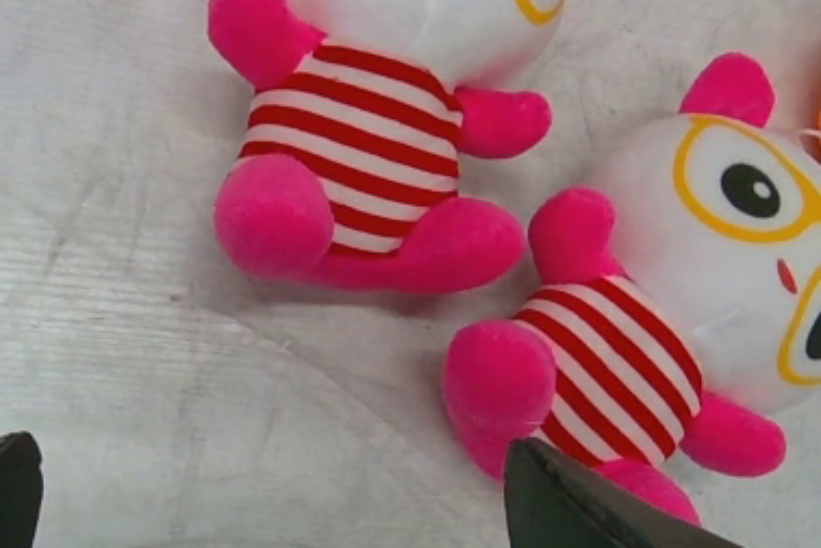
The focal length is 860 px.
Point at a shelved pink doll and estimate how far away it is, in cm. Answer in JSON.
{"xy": [702, 301], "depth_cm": 29.8}
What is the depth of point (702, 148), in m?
0.306
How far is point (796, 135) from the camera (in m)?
0.393
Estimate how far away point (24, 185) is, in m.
0.321
